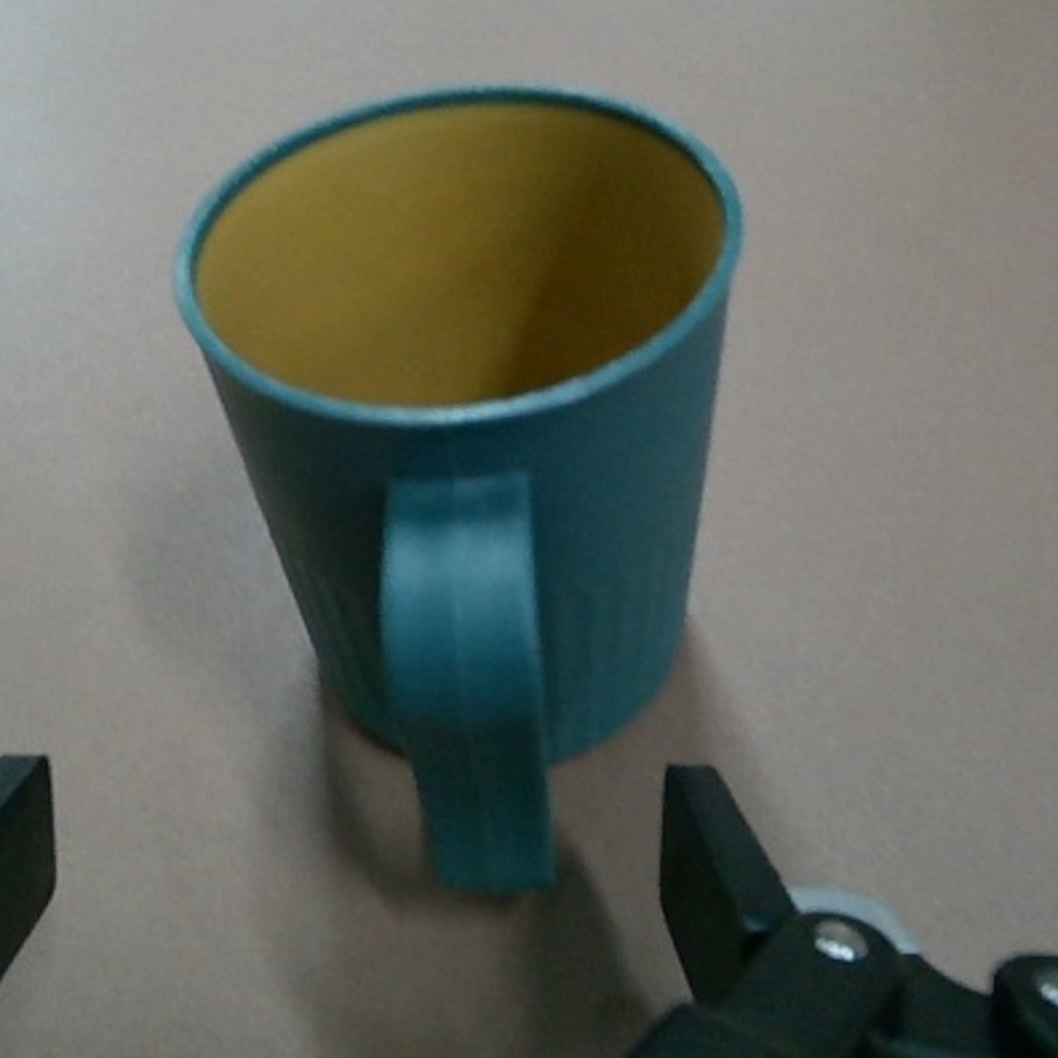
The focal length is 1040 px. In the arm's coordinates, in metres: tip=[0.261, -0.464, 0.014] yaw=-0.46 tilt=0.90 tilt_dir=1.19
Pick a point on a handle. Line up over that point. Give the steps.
Handle: at (460, 642)
Spot straight below the gripper: (382, 881)
Offset right in the image ≈ 0.022 m
Offset up in the image ≈ -0.008 m, ignoring height (the point only appears above the landing spot because of the viewpoint)
Image right, in the arm's axes = (cos(yaw), sin(yaw)) = (cos(-0.46), sin(-0.46)) = (0.896, -0.444)
Image up, in the arm's axes = (-sin(yaw), cos(yaw)) = (0.444, 0.896)
Move = offset right × image right + offset up × image up = 0.022 × (0.896, -0.444) + (-0.008) × (0.444, 0.896) = (0.016, -0.017) m
Goal = tip + move = (0.261, -0.464) + (0.016, -0.017) = (0.277, -0.481) m
Distance to move = √(0.016² + (-0.017)²) = 0.023 m
Lined up before moving (within 0.02 m)? 0.023 ≥ 0.02, so no
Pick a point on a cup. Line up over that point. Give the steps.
Cup: at (455, 295)
Spot straight below the gripper: (382, 881)
Offset right in the image ≈ 0.022 m
Offset up in the image ≈ 0.095 m
Image right, in the arm's axes = (cos(yaw), sin(yaw)) = (cos(-0.46), sin(-0.46)) = (0.896, -0.444)
Image up, in the arm's axes = (-sin(yaw), cos(yaw)) = (0.444, 0.896)
Move = offset right × image right + offset up × image up = 0.022 × (0.896, -0.444) + 0.095 × (0.444, 0.896) = (0.062, 0.075) m
Goal = tip + move = (0.261, -0.464) + (0.062, 0.075) = (0.323, -0.389) m
Distance to move = √(0.062² + 0.075²) = 0.097 m
Lined up before moving (within 0.02 m)? 0.097 ≥ 0.02, so no
